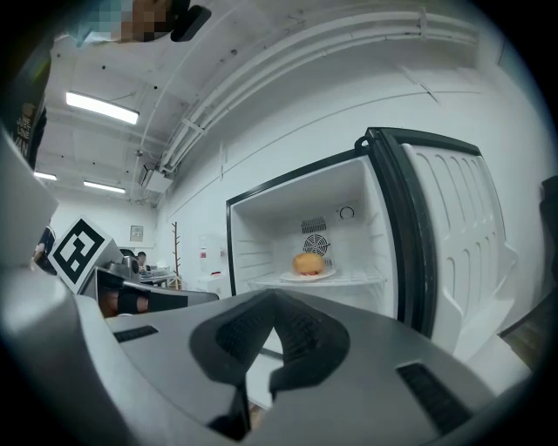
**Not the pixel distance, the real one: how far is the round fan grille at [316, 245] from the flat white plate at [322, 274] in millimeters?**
129

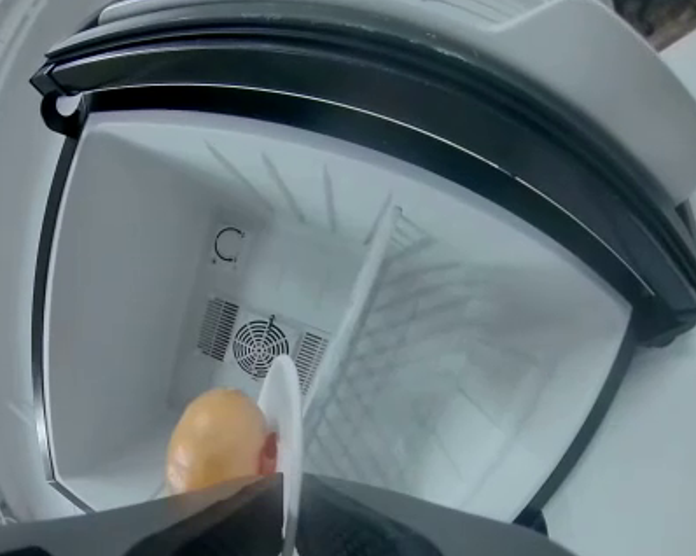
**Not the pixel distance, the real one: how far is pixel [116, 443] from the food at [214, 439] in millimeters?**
262

